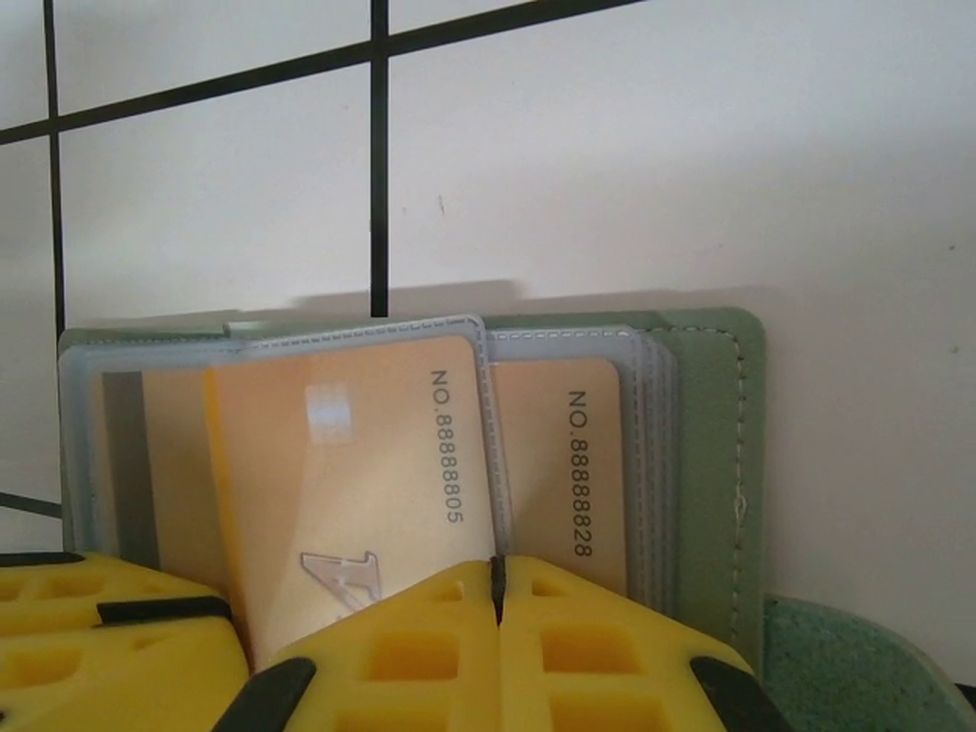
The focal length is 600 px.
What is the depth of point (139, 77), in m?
0.14
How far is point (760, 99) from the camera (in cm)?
8.4
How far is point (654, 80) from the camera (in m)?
0.09
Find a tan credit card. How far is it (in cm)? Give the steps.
Pixel: (557, 404)
Endpoints: (508, 480), (622, 475)
Apparent span = sqrt((622 - 508)^2 + (480 - 475)^2) = 114 px
Physical span: about 1.7 cm
Distance = focal length * physical span / apparent span = 600 * 1.7 / 114 = 8.9 cm
